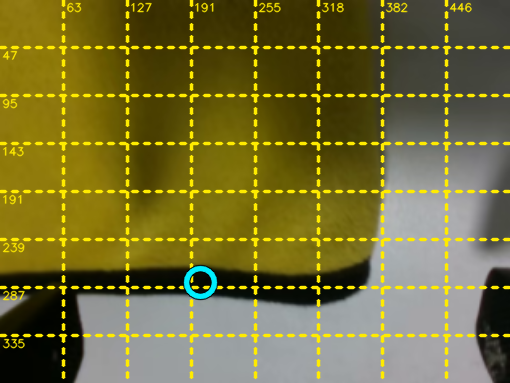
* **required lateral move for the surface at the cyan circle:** left
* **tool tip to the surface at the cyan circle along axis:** 49 mm
